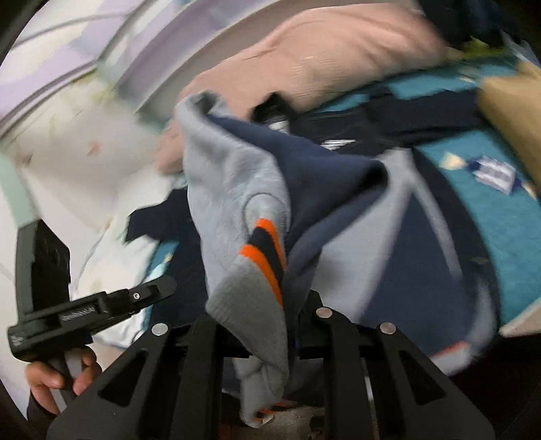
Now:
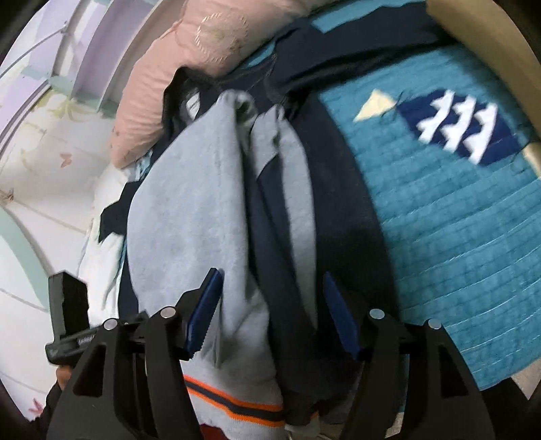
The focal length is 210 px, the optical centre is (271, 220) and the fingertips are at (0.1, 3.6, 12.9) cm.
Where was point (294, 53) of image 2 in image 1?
[392, 114]
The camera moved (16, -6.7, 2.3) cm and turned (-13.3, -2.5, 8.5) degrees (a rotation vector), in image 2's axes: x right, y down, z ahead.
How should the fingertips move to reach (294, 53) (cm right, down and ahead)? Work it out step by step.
In image 1: (392, 114)
Lens distortion: too large to triangulate
Estimated depth ≈ 19.8 cm
Right of the camera ≈ 2.9 cm
Down from the camera ≈ -20.8 cm
From the fingertips = (right, down, depth) - fingertips = (2.9, -20.8, 19.8) - (0.1, 3.6, 12.9) = (2.8, -24.4, 6.9) cm
Between the fingers? no
